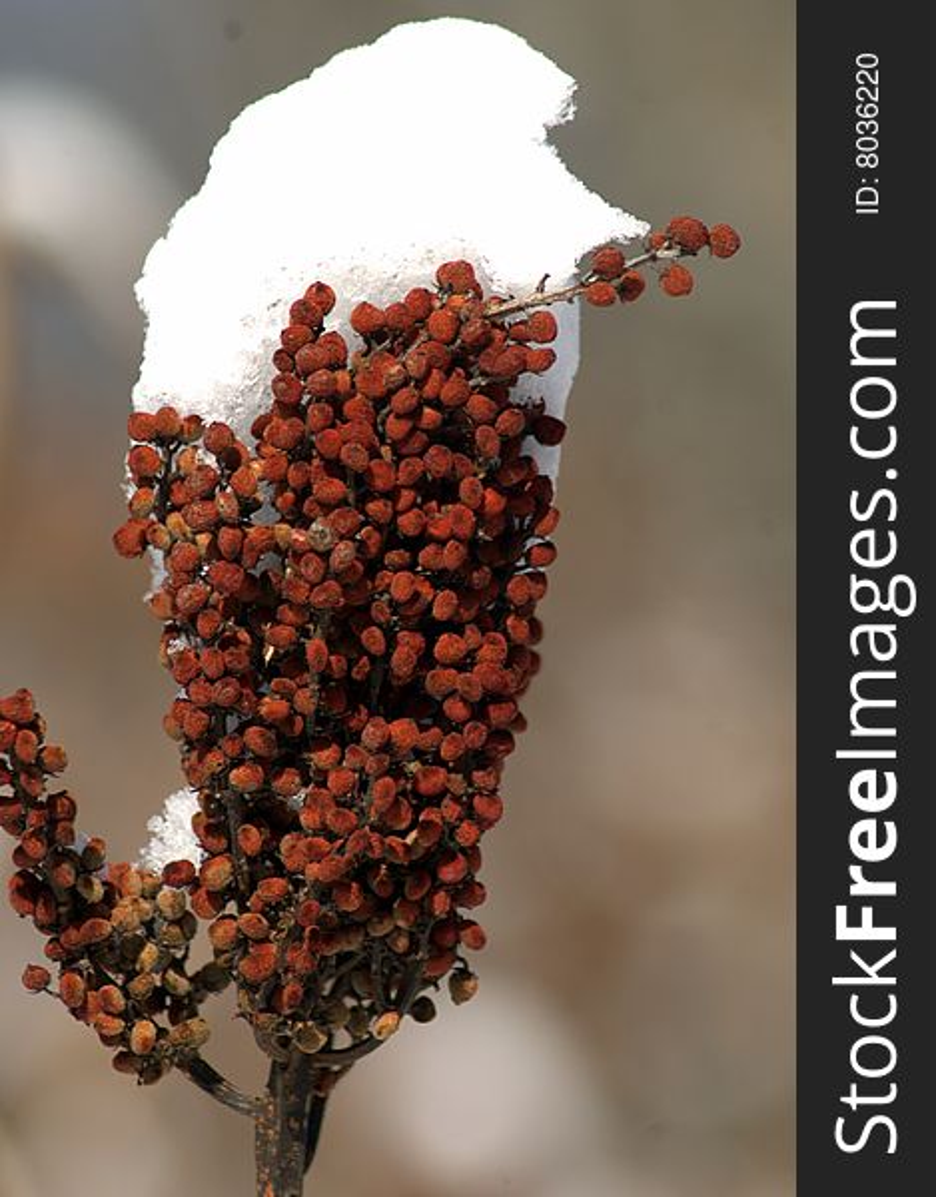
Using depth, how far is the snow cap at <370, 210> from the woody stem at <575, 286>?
about 33 mm
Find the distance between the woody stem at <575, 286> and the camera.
about 371 mm
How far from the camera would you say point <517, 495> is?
about 376 mm
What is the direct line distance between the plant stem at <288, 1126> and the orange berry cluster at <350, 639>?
about 83 mm
